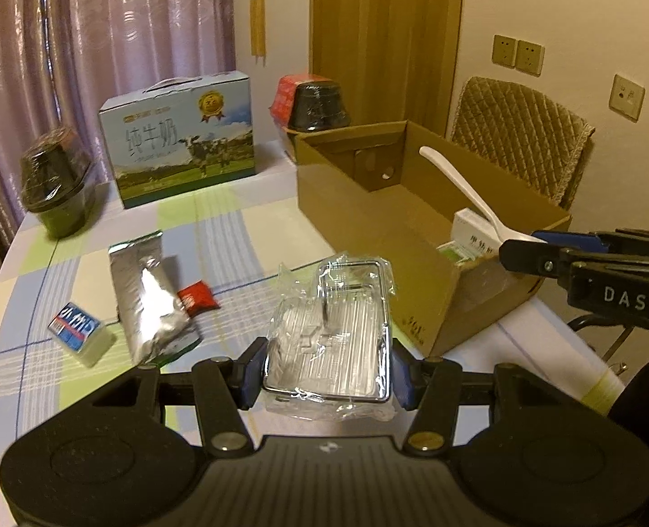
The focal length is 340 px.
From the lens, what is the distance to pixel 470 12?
2.367 ft

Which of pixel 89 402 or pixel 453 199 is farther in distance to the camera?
pixel 453 199

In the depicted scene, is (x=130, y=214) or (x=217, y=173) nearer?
(x=130, y=214)

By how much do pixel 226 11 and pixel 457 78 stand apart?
3.128 ft

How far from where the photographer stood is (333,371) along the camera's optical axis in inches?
5.08

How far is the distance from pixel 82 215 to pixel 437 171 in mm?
621

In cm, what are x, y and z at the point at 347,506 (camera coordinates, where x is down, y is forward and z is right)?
(3.9, 4.4, 0.3)

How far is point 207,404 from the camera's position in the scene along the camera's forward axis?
7.5cm

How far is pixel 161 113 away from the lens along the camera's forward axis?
18.66 inches

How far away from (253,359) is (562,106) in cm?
84.6

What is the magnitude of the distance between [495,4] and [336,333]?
1010mm

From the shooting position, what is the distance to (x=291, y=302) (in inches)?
5.94

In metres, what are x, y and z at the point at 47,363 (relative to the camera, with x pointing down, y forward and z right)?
(0.120, 0.296, -0.338)

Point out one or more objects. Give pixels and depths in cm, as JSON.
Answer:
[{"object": "plastic-wrapped metal tray", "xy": [328, 342], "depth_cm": 13.7}]

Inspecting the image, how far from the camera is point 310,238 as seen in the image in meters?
0.484

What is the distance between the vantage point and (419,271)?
29.2cm

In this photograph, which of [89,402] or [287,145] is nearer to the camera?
[89,402]

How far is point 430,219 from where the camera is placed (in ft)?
1.722
